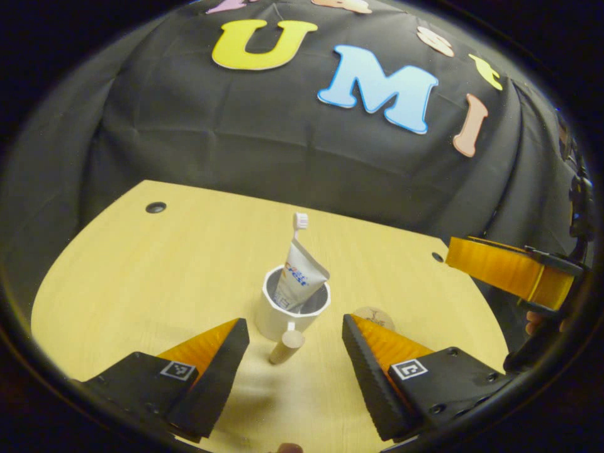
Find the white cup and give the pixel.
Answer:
(294, 308)

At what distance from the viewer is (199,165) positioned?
0.594 meters

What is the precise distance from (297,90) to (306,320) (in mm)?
656

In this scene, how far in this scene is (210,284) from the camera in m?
0.303

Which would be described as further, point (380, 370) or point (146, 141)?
point (146, 141)

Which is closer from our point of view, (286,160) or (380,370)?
(380,370)

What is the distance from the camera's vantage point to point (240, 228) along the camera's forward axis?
0.461 metres

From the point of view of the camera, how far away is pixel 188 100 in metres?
0.458

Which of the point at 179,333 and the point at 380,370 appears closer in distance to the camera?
the point at 380,370

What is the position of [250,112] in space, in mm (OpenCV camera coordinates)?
(-152, -402, 515)

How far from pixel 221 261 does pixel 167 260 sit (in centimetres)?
10.8

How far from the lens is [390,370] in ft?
0.205

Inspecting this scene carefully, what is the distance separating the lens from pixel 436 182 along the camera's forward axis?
0.654m

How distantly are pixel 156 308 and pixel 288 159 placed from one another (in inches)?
22.67

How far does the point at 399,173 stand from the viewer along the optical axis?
2.120ft

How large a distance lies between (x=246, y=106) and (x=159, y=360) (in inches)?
26.57

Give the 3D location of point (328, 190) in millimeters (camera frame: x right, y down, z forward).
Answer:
(90, -138, 674)

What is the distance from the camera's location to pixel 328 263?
0.431 metres
